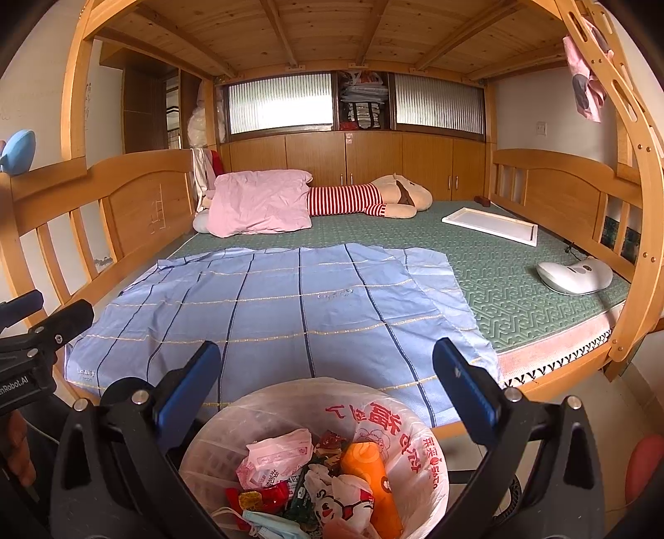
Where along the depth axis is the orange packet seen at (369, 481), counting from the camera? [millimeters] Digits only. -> 222
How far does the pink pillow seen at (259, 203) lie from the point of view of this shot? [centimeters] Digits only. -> 114.4
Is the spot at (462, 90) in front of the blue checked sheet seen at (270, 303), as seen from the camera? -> No.
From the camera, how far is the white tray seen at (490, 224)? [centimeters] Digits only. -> 112.0
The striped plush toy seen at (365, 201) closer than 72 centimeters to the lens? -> No.
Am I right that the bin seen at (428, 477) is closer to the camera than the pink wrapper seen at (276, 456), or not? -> Yes.
